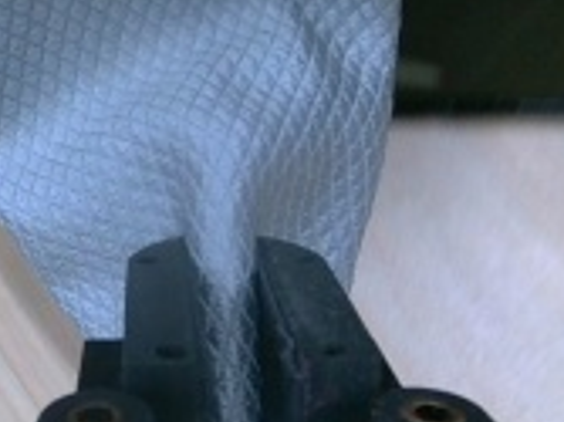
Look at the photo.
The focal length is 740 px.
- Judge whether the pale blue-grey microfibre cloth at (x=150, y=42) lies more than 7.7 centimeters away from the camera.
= Yes
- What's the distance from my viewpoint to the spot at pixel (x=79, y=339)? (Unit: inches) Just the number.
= 5.9
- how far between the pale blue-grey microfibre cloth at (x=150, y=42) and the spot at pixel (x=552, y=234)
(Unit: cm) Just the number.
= 9.3
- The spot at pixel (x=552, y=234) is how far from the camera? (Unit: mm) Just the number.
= 155
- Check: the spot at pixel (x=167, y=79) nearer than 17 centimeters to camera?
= Yes
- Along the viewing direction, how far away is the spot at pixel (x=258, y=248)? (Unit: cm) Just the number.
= 9.1
